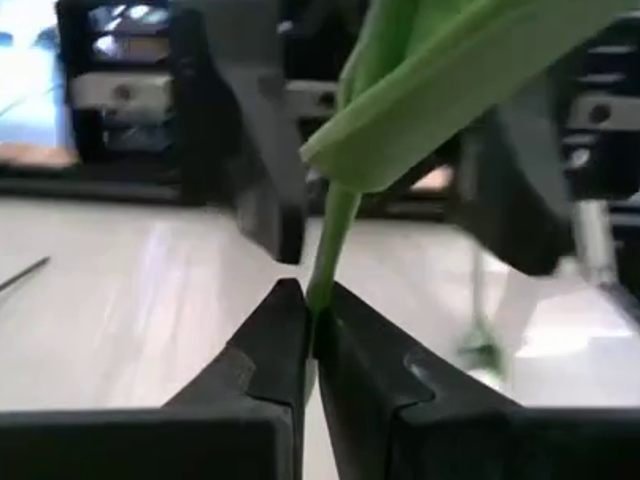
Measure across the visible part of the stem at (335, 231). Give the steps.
True size ≈ 2.3 cm
Edges: (319, 311), (345, 188)
Apparent size = √((345 - 319)² + (311 - 188)²) = 126 px
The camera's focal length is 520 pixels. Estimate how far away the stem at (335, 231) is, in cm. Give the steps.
Depth = focal length × true size / apparent size = 520 × 2.3 / 126 = 9.5 cm
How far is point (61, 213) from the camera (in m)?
0.599
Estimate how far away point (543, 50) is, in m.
0.072
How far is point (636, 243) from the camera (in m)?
0.655
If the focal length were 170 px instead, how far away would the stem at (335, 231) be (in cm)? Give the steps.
Depth = focal length × true size / apparent size = 170 × 2.3 / 126 = 3.1 cm
